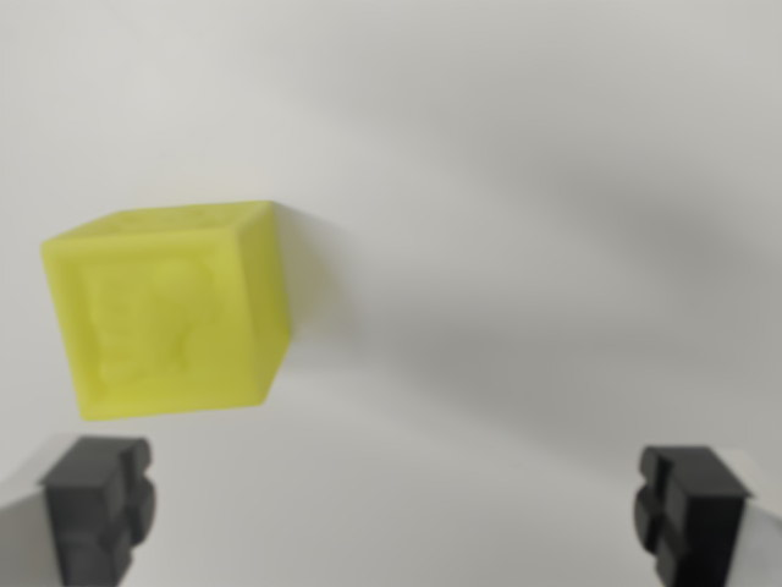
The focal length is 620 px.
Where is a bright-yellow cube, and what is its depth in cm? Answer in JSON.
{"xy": [169, 294], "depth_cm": 17.2}
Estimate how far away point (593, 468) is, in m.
0.238
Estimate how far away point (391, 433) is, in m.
0.235
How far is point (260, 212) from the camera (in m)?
0.198
